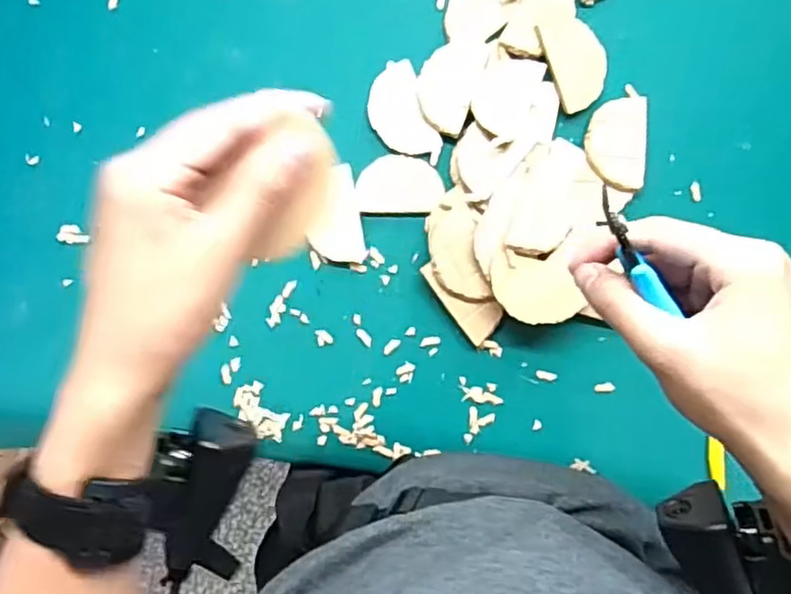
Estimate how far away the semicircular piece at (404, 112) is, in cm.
49.1
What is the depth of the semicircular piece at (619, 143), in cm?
48.4
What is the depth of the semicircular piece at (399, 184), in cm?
48.8
